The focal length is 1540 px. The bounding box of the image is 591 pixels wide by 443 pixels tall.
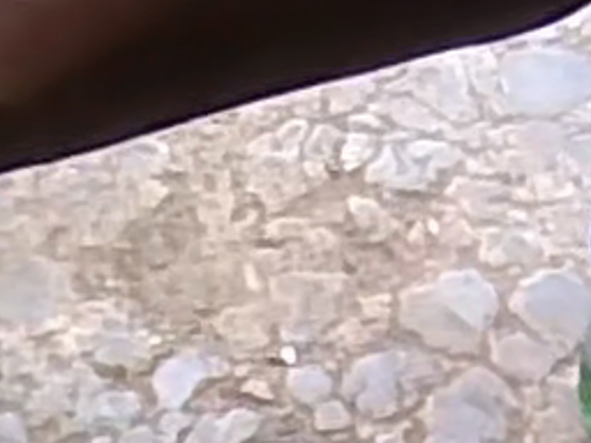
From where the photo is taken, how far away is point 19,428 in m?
0.908

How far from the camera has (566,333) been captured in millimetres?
912

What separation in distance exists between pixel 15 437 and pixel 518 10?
0.561m

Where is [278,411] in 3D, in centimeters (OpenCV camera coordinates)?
(-0.9, 10.9, 89.7)

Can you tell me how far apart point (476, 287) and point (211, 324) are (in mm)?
164

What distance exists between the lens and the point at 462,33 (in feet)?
1.382

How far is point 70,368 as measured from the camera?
93.4cm

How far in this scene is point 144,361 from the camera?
938 mm

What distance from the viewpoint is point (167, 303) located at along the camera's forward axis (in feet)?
3.192

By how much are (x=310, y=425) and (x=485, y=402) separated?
0.101 meters

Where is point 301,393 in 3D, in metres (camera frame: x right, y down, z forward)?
(0.004, 0.099, 0.905)

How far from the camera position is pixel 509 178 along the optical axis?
3.312ft

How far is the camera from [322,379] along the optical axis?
91.1 cm

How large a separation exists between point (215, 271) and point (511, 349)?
0.201 metres

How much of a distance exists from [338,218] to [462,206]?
82 millimetres

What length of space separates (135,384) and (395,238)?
191 mm

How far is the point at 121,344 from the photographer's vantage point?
37.29 inches

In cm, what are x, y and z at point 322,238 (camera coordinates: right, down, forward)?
(1.8, 1.1, 100.5)
